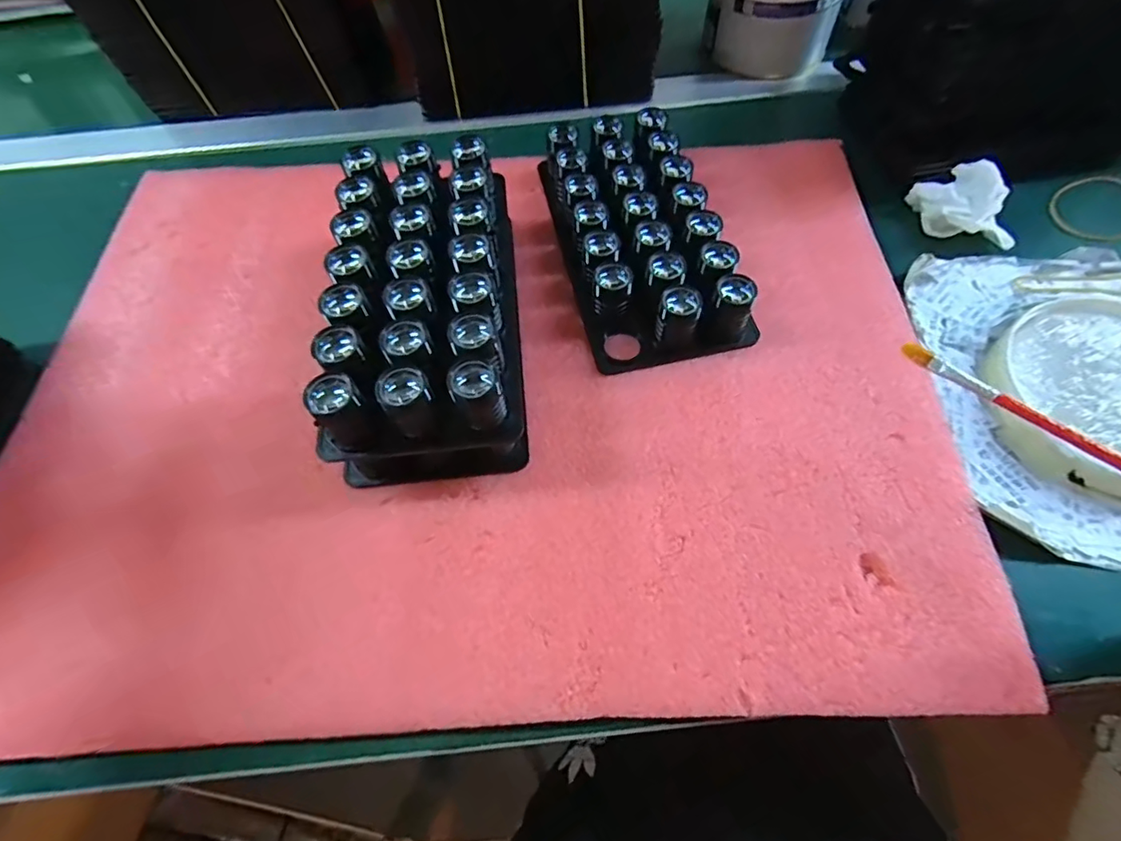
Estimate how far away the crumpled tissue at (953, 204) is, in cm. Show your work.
Edge pixels: (904, 198), (1006, 198)
Actual span ≈ 6.7 cm
Span in pixels = 1006 − 904 = 102 px
Focal length ≈ 540 px
Distance from the camera = focal length × actual span ÷ span in pixels = 540 × 6.7 ÷ 102 = 35.5 cm
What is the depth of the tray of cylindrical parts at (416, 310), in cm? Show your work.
Edge pixels: (400, 146), (427, 481)
Actual span ≈ 18.8 cm
Span in pixels = √((427 − 400)² + (481 − 146)²) = 336 px
Distance from the camera = focal length × actual span ÷ span in pixels = 540 × 18.8 ÷ 336 = 30.2 cm
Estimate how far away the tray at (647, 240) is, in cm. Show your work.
Edge pixels: (609, 115), (683, 360)
Actual span ≈ 16.5 cm
Span in pixels = √((683 − 609)² + (360 − 115)²) = 256 px
Distance from the camera = focal length × actual span ÷ span in pixels = 540 × 16.5 ÷ 256 = 34.8 cm
